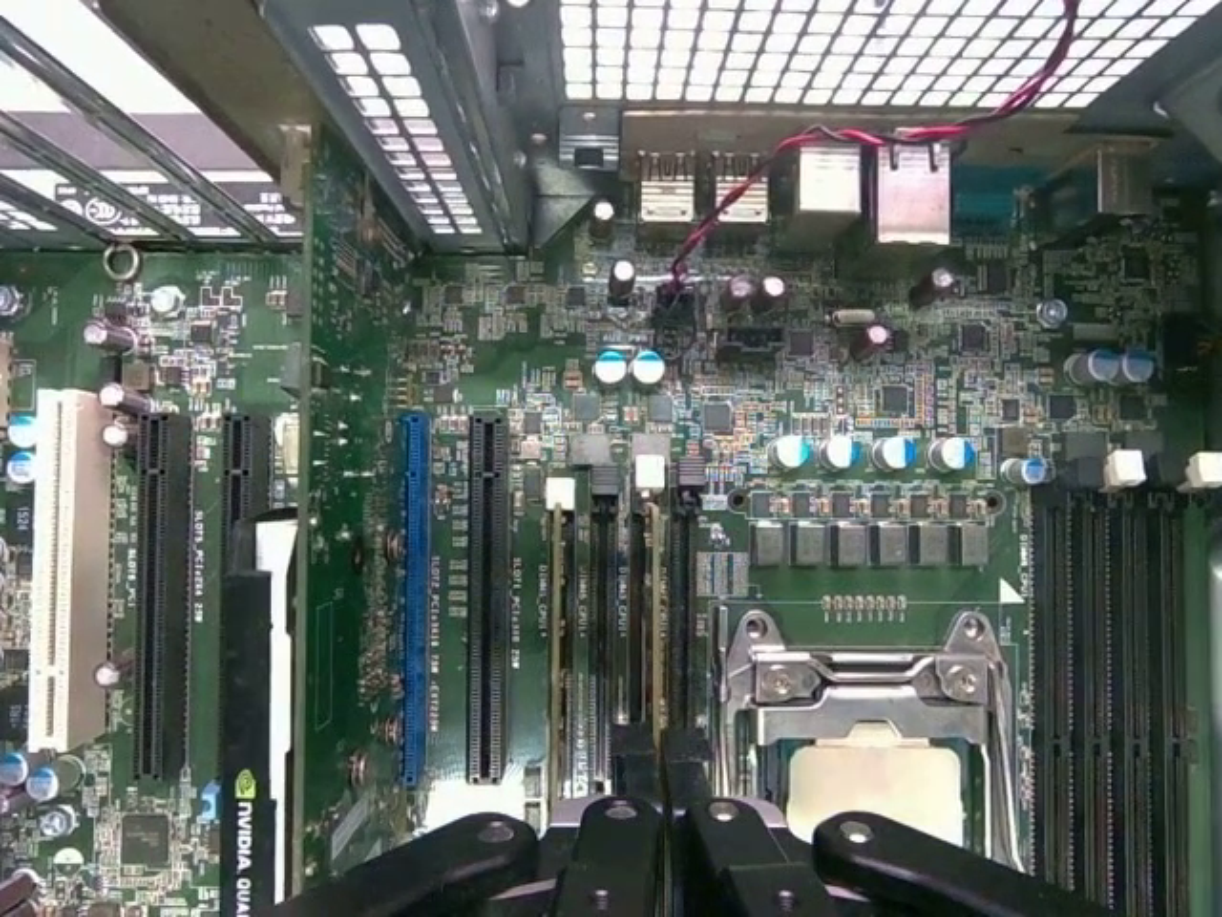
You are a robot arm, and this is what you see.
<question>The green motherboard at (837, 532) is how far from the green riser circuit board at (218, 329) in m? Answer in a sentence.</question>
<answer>The vector from the green riser circuit board at (218, 329) to the green motherboard at (837, 532) has a length of 0.166 meters.</answer>
